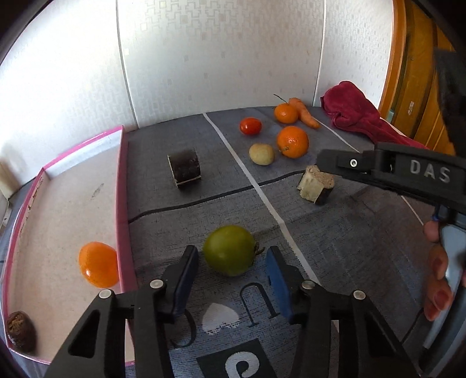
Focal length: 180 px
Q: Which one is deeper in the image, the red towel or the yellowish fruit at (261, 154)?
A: the red towel
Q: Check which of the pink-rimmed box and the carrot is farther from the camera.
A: the carrot
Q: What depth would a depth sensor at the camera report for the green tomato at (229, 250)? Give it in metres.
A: 0.100 m
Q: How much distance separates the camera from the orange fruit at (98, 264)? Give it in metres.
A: 0.089 m
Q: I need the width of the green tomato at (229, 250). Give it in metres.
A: 0.033 m
